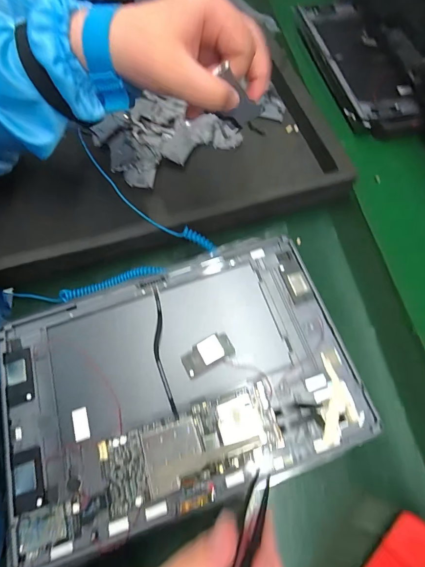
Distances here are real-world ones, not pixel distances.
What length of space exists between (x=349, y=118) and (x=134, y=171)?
0.939ft

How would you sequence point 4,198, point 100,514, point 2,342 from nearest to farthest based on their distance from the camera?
point 100,514
point 2,342
point 4,198

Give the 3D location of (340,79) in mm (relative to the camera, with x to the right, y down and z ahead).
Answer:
(182, -289, 435)

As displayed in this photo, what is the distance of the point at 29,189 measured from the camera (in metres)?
0.37

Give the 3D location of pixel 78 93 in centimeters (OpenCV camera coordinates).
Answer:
(-9.6, -13.6, 22.3)

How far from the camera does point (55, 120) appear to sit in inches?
9.96

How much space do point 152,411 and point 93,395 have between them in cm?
4.7

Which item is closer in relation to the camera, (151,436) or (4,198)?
(151,436)

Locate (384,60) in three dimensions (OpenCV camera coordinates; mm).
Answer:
(250, -324, 442)

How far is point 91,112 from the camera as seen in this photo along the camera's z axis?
0.771 feet

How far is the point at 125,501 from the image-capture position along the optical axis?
22.1 centimetres

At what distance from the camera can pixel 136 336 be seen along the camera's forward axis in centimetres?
26.3

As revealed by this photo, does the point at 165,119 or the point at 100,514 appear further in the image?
the point at 165,119

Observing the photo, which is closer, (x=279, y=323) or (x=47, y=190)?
(x=279, y=323)

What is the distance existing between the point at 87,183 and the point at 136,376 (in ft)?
0.82

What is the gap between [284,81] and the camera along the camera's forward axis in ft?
1.32

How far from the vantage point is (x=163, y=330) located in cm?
26.2

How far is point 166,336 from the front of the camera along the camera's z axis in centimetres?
25.9

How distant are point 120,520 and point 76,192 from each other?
1.069 ft

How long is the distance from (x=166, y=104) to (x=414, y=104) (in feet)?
1.08

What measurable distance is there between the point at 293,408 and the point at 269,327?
62mm

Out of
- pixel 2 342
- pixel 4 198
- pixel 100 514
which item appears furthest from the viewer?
pixel 4 198

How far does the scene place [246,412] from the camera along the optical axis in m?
0.24
